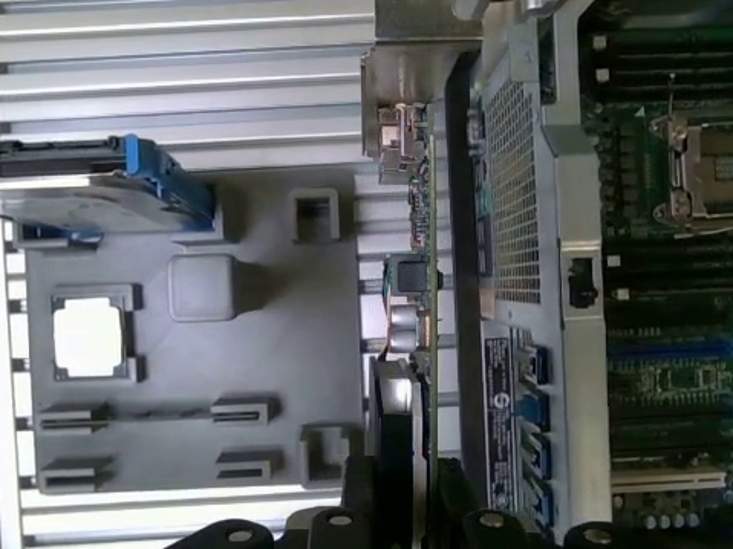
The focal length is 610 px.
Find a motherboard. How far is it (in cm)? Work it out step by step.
Location: (718, 127)
Opposite edges: (713, 29), (730, 532)
Size in the image = √((730 - 713)² + (532 - 29)²) = 503 px
Physical size ≈ 31.7 cm
Distance = focal length · physical size / size in the image = 610 · 31.7 / 503 = 38.4 cm
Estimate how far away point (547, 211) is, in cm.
24.6
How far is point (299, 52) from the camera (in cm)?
40.2
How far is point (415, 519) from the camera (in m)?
0.150
